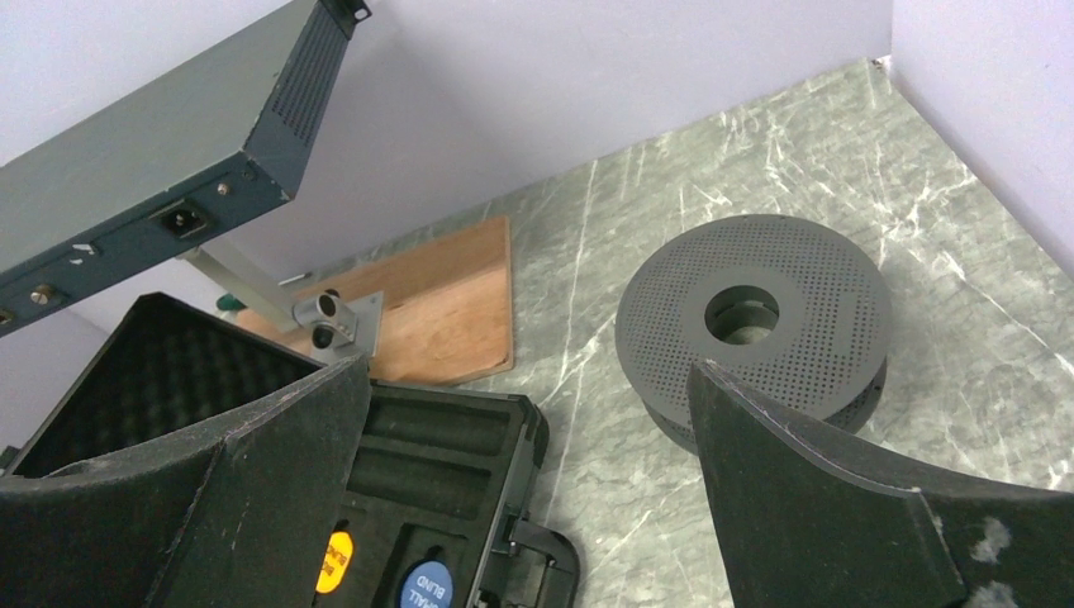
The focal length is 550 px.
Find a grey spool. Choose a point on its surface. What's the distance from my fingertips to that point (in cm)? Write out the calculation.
Where the fingertips would meet: pixel (525, 370), depth ≈ 14.9 cm
Grey spool: pixel (759, 297), depth ≈ 43.4 cm
Forward = object depth − fingertip depth = 43.4 − 14.9 = 28.5 cm
Right of the fingertips ≈ 17.4 cm
Down from the fingertips ≈ -2.2 cm
Total distance = √(forward² + right² + down²) = √(28.5² + 17.4² + (-2.2)²) = 33.5 cm
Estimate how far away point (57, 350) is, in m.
0.81
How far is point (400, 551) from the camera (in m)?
0.44
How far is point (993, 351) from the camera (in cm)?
39.4
